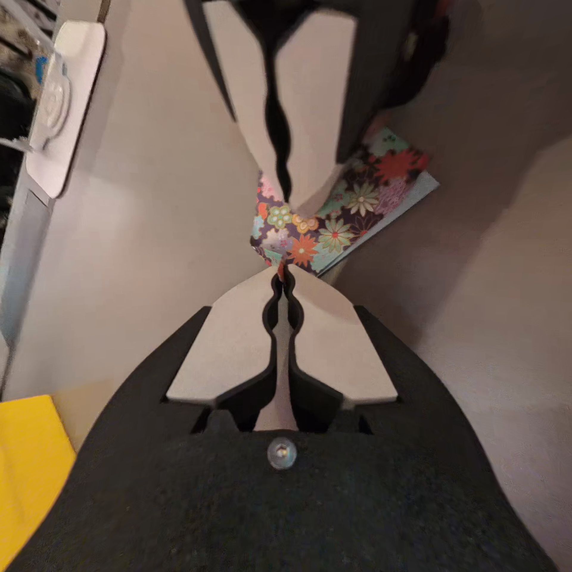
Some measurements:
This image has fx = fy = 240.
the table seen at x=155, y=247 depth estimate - 23cm
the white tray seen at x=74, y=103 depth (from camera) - 32cm
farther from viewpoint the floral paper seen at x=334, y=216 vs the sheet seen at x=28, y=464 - The sheet
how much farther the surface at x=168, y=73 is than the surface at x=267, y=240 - 6cm
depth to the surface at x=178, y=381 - 7cm
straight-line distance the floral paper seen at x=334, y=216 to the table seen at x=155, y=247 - 17cm
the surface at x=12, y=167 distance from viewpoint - 121cm
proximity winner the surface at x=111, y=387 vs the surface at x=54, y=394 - The surface at x=111, y=387
